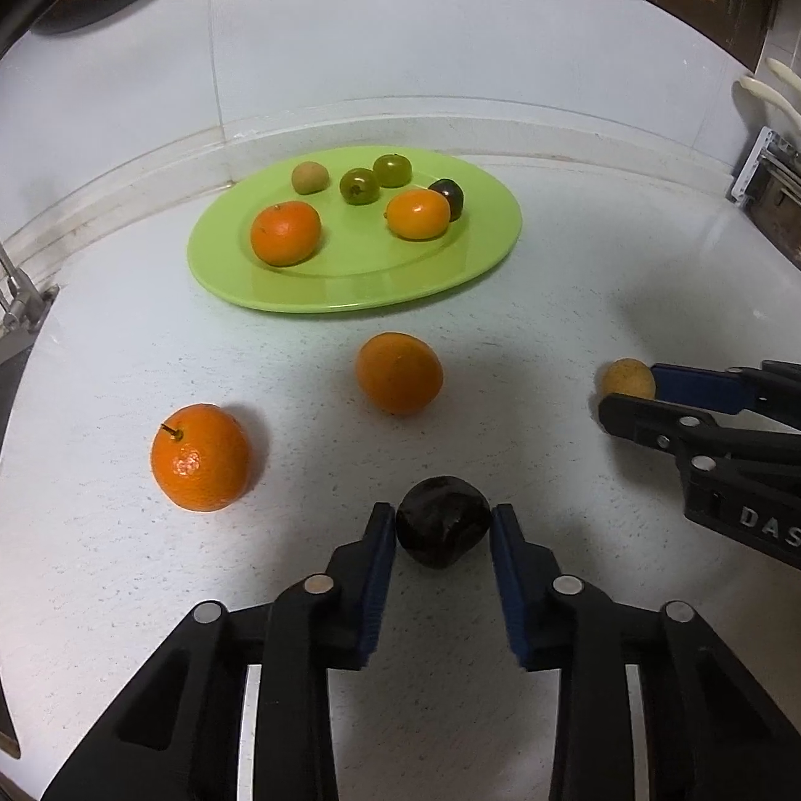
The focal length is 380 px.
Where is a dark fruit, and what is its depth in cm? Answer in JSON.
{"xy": [441, 518], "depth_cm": 11.0}
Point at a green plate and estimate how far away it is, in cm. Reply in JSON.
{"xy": [362, 265], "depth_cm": 19.4}
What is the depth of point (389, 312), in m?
0.184
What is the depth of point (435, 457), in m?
0.147
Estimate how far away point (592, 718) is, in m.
0.042
